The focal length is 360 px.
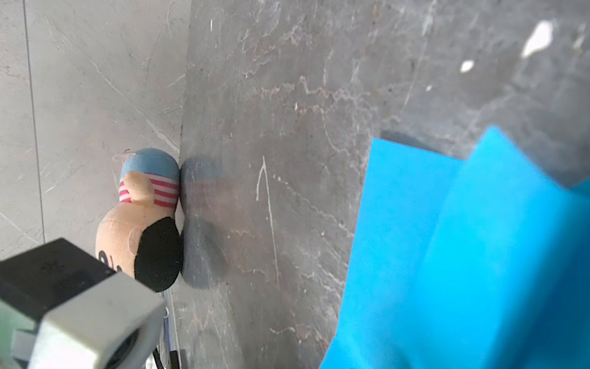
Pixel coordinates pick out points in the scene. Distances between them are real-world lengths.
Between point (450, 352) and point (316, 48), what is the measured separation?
4.67 inches

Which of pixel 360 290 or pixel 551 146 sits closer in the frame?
pixel 551 146

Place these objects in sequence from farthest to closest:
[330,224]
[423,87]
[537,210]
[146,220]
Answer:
1. [146,220]
2. [330,224]
3. [423,87]
4. [537,210]

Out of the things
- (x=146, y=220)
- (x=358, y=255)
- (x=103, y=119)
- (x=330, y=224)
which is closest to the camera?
(x=358, y=255)

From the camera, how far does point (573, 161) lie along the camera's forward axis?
5.6 cm

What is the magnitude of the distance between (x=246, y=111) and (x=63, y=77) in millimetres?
417

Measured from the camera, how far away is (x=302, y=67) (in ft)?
0.536

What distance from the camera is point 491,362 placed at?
0.212 feet

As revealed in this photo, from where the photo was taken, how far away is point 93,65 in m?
0.549

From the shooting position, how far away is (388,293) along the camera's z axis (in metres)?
0.097

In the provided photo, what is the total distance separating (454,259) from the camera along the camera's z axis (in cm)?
7.5

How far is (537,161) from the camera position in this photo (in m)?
0.062

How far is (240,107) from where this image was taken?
256 mm

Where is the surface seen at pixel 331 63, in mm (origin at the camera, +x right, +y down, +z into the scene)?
(15, -42, 139)

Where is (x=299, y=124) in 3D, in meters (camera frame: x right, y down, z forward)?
(0.003, -0.024, 0.163)

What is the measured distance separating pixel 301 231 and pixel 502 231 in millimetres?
99

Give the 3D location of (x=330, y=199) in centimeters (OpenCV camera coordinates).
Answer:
(1.4, 0.6, 13.4)

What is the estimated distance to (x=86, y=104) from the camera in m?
0.564

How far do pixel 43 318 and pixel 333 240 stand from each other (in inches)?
3.44

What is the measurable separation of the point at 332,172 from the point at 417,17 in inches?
2.21

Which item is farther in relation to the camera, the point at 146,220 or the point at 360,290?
the point at 146,220

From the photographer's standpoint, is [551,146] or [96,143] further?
[96,143]

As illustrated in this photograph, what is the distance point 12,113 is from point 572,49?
0.640m
